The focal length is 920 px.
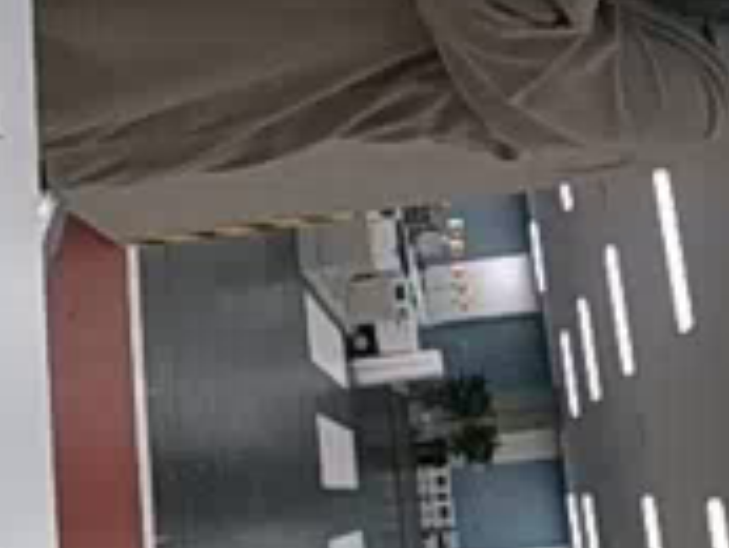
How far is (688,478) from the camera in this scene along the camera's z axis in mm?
6780

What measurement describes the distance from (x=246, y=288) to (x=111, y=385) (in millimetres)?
2245

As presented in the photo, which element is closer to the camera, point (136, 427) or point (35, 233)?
point (35, 233)

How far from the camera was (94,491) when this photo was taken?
2634 mm

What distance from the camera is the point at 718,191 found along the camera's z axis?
213.12 inches

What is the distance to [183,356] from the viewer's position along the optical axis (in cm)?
370.4

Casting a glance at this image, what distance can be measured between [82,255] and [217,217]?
1.404ft

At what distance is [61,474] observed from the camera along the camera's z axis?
2433mm

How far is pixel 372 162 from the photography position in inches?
101.55

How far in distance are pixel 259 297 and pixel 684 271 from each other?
295.8 centimetres

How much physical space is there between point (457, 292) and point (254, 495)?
6130mm

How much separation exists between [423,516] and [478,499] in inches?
25.65

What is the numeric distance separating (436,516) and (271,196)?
26.661 ft

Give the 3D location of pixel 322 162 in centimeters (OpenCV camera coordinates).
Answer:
(-11.7, -30.2, 253.7)

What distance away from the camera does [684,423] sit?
22.058ft

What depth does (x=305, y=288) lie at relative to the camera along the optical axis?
7.199m

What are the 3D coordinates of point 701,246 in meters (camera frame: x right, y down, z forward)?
(2.134, -0.166, 5.863)

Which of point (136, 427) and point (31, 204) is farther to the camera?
point (136, 427)

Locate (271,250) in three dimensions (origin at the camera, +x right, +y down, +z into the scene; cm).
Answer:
(-61.2, -14.4, 603.9)

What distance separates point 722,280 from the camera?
551.7 cm
